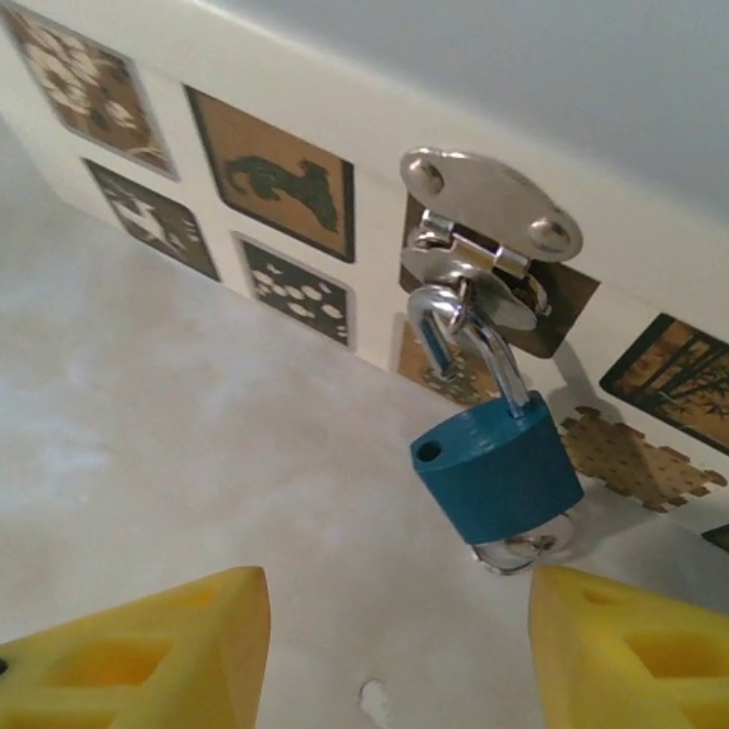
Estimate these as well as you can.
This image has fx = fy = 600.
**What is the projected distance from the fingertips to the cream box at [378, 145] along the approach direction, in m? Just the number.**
0.007

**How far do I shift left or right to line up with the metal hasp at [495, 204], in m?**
0.011 right

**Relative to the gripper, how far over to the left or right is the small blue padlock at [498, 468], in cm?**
1.6 right

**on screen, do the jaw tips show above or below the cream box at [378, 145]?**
below

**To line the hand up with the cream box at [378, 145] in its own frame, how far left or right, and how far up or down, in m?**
0.003 left, 0.066 up

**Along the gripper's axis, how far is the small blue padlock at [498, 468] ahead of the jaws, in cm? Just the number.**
1.4

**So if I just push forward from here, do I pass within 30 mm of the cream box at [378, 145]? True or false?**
false

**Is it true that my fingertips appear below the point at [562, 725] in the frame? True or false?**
false

